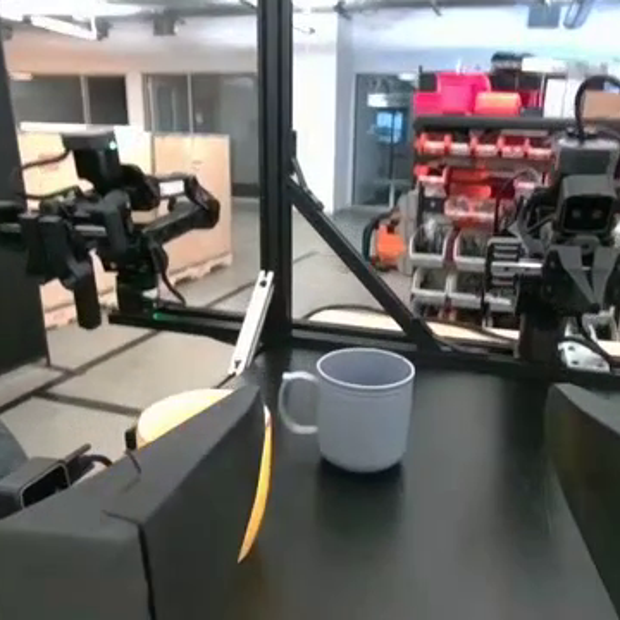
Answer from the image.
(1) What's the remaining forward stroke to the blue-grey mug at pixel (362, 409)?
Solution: 30.5 cm
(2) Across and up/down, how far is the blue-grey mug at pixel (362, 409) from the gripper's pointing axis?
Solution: left 0.3 cm, down 18.1 cm
